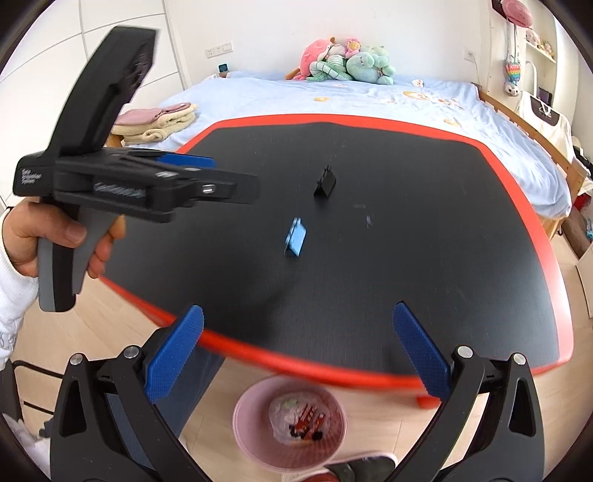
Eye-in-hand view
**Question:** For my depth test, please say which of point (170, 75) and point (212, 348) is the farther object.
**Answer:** Point (170, 75)

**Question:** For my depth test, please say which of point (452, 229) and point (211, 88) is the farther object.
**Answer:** Point (211, 88)

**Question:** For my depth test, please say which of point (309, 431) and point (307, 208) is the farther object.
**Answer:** Point (309, 431)

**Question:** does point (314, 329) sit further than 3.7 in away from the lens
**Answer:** Yes

